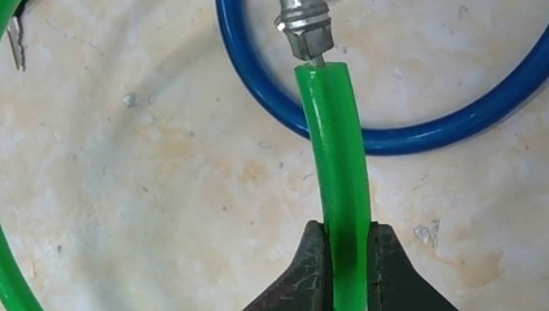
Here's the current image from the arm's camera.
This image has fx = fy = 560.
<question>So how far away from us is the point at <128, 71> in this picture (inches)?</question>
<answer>12.3 in</answer>
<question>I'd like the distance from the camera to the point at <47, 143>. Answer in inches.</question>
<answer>13.2 in</answer>
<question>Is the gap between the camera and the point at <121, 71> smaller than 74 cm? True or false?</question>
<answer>true</answer>
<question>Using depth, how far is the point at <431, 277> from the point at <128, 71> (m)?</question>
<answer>0.190 m</answer>
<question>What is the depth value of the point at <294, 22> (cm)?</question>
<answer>12.3 cm</answer>
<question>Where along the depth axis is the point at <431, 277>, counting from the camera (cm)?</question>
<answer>22.6 cm</answer>
